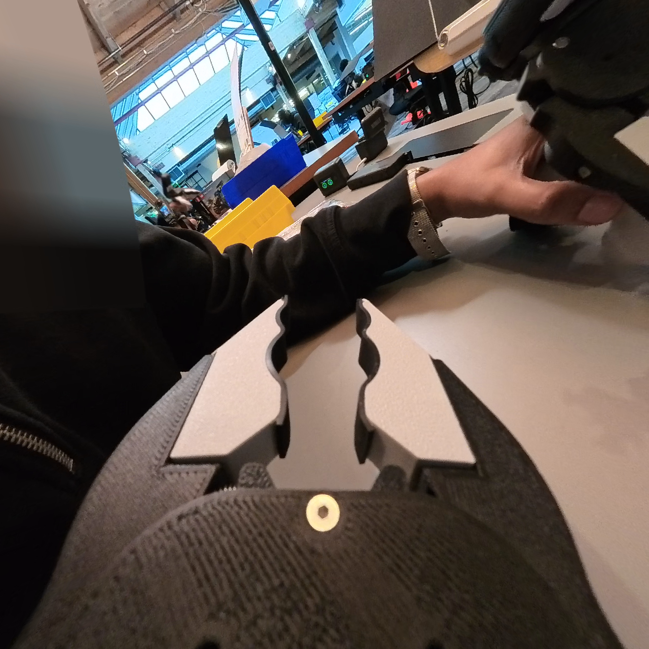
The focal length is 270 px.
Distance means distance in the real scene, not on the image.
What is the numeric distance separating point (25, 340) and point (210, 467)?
0.739ft

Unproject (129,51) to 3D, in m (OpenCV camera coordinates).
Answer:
(-3.180, -4.456, 4.451)

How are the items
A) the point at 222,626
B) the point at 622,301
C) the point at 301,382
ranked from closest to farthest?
1. the point at 222,626
2. the point at 622,301
3. the point at 301,382

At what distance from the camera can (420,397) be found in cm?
7.8

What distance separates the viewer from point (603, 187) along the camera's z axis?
0.123m

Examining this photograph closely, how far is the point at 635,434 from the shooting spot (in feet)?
0.368

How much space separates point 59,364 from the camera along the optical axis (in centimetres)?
20.2

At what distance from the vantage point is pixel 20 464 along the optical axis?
158 millimetres

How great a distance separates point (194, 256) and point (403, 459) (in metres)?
0.301

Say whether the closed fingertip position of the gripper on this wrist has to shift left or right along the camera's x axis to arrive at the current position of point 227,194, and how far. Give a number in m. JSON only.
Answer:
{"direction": "left", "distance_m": 0.308}

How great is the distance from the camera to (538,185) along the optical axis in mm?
162

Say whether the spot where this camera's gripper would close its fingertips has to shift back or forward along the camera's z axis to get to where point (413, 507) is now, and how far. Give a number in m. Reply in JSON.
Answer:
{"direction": "back", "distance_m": 0.102}

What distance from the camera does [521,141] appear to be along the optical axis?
171mm

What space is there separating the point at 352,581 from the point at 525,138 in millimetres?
234

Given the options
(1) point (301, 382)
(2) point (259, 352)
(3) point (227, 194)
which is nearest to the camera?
(2) point (259, 352)

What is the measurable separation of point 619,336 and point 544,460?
7.8 centimetres

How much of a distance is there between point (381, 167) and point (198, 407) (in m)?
0.580

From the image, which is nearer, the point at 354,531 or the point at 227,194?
the point at 354,531

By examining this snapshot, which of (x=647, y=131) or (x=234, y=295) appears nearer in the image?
(x=647, y=131)

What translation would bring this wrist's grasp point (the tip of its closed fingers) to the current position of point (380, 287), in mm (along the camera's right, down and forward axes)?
(59, -25, 138)

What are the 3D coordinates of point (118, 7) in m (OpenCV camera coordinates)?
(-2.958, -4.546, 3.910)

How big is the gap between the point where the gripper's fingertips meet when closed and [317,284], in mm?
125

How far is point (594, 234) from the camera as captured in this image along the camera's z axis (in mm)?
189

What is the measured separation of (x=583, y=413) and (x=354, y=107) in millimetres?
3170

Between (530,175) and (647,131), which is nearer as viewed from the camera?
(647,131)

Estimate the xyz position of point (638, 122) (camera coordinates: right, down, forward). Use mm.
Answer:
(135, -87, 117)

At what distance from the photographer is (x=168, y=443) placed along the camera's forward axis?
0.065 meters
